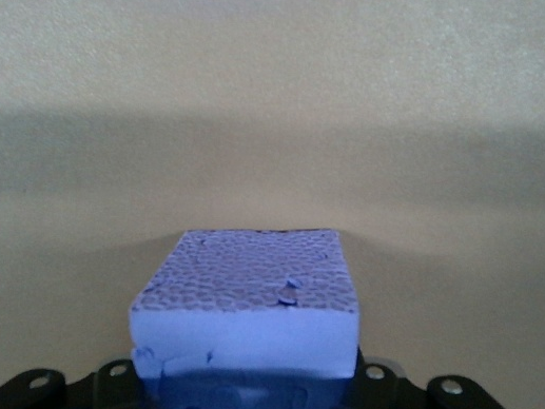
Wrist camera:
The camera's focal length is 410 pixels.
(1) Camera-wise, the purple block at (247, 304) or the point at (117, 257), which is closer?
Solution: The purple block at (247, 304)
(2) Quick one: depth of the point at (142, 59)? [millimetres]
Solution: 144 mm
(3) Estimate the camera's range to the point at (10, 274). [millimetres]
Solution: 164 mm
